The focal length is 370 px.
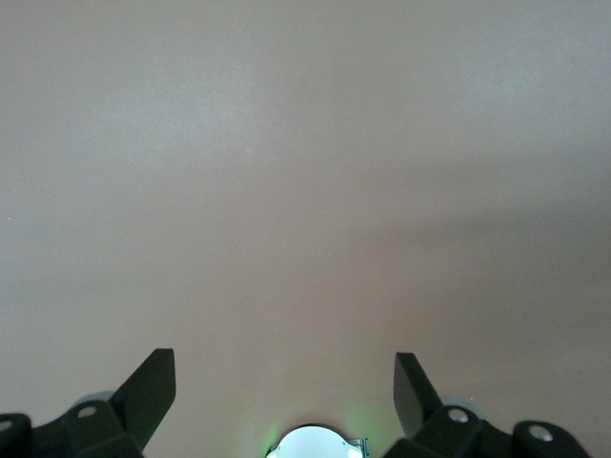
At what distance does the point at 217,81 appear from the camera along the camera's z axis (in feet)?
1.861

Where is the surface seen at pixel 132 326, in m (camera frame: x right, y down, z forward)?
(-0.311, 0.175, 0.669)

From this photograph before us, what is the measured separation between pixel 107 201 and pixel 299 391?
1.554 ft

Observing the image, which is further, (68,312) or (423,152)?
(68,312)

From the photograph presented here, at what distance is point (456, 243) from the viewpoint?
0.607 meters

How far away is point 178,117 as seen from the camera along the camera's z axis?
58.2cm

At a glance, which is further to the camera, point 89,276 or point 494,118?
point 89,276

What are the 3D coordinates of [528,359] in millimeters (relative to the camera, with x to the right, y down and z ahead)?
(394, 230, 648)

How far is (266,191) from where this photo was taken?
1.976ft

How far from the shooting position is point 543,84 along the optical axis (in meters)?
0.548

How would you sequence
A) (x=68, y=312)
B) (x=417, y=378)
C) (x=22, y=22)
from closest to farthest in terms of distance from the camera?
(x=417, y=378) < (x=22, y=22) < (x=68, y=312)

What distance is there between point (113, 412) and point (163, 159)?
0.540 meters

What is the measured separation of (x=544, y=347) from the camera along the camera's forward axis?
642mm

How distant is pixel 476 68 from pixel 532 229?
269 mm

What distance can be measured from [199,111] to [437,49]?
36.8 centimetres

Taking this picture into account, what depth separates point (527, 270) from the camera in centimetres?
61.2

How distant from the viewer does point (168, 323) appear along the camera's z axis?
0.664m

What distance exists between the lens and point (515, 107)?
55.7 cm

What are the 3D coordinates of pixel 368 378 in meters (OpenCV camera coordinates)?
(0.114, 0.271, 0.671)

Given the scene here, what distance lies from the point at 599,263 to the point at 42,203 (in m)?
0.929

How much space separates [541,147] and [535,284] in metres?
0.226

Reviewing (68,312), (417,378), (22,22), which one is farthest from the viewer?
(68,312)
